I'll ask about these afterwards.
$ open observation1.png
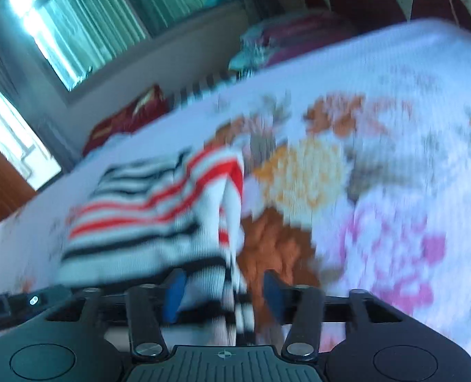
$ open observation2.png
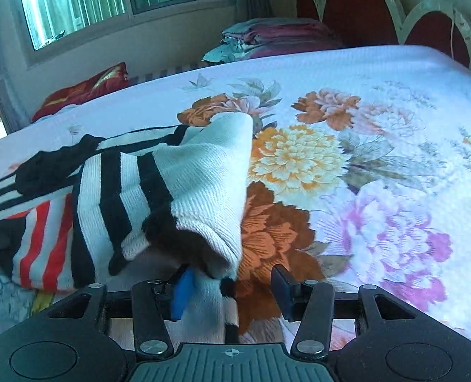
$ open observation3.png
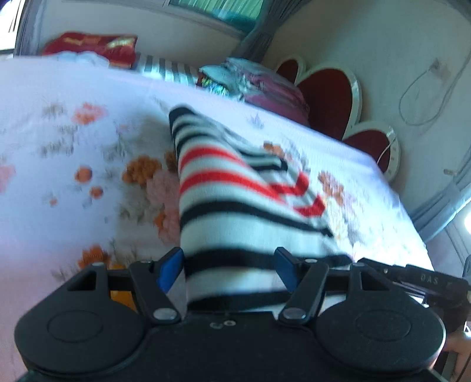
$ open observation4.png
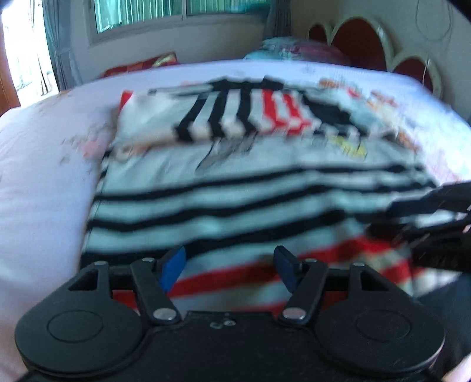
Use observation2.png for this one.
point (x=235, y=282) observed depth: 16 cm
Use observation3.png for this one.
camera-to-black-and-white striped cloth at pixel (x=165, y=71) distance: 122 cm
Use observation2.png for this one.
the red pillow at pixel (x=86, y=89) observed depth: 133 cm
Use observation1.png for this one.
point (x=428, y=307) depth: 13 cm
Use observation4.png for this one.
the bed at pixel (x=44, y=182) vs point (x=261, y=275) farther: the bed at pixel (x=44, y=182)
